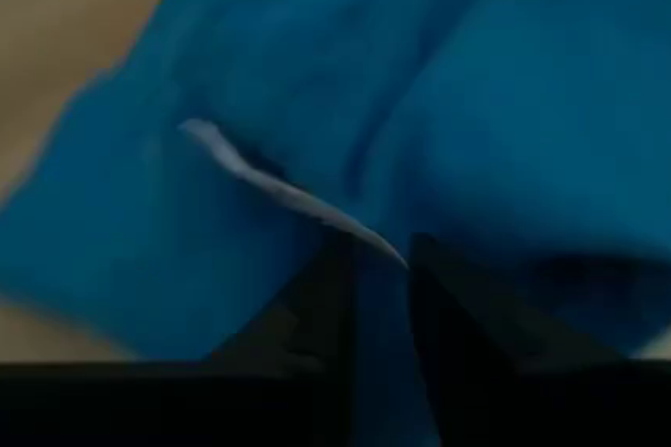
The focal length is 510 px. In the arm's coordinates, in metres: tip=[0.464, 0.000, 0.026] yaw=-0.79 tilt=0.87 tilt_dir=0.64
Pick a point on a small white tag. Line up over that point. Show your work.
Small white tag: at (294, 199)
Where the gripper would land: (376, 276)
Error right in the image: about -0.021 m
Error up in the image: about 0.019 m
Image right, in the arm's axes = (cos(yaw), sin(yaw)) = (cos(-0.79), sin(-0.79)) = (0.704, -0.710)
Image up, in the arm's axes = (-sin(yaw), cos(yaw)) = (0.710, 0.704)
Move = error right * image right + error up * image up = -0.021 * (0.704, -0.710) + 0.019 * (0.710, 0.704) = (-0.001, 0.028) m
Target = tip + move = (0.464, 0.000) + (-0.001, 0.028) = (0.463, 0.028) m
Length of the move = sqrt((-0.001)^2 + 0.028^2) = 0.028 m
Lined up before the move (within 0.02 m)? 0.028 >= 0.02, so no
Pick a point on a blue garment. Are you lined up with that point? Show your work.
Blue garment: at (458, 76)
Where the gripper would land: (376, 276)
Error right in the image: about 0.024 m
Error up in the image: about 0.059 m
Image right, in the arm's axes = (cos(yaw), sin(yaw)) = (cos(-0.79), sin(-0.79)) = (0.704, -0.710)
Image up, in the arm's axes = (-sin(yaw), cos(yaw)) = (0.710, 0.704)
Move = error right * image right + error up * image up = 0.024 * (0.704, -0.710) + 0.059 * (0.710, 0.704) = (0.059, 0.024) m
Target = tip + move = (0.464, 0.000) + (0.059, 0.024) = (0.523, 0.024) m
Length of the move = sqrt(0.059^2 + 0.024^2) = 0.064 m
Lined up (within 0.02 m)? 0.064 >= 0.02, so no
